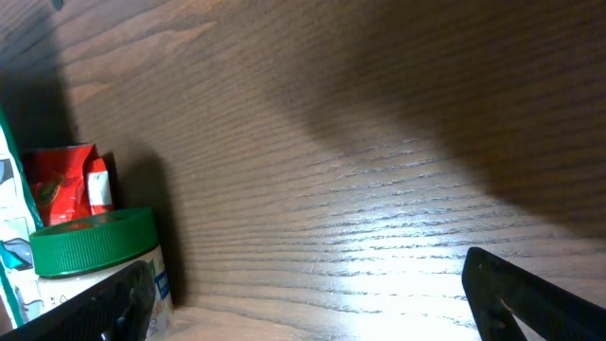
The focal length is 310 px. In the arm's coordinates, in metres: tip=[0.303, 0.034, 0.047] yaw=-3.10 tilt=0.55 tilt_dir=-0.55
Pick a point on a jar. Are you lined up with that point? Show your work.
Jar: pixel (87, 247)
Where the gripper would land: (357, 226)
Error right in the image ≈ -0.136 m
Error up in the image ≈ -0.018 m
Image right, in the arm's axes = (cos(yaw), sin(yaw)) = (cos(-3.10), sin(-3.10)) = (-0.999, -0.042)
Image up, in the arm's axes = (-sin(yaw), cos(yaw)) = (0.042, -0.999)
Move = error right * image right + error up * image up = -0.136 * (-0.999, -0.042) + (-0.018) * (0.042, -0.999) = (0.135, 0.024) m
Goal = tip + move = (0.303, 0.034) + (0.135, 0.024) = (0.438, 0.058) m
Distance to move = sqrt(0.135^2 + 0.024^2) = 0.137 m
Lined up (within 0.02 m)? 0.137 >= 0.02, so no
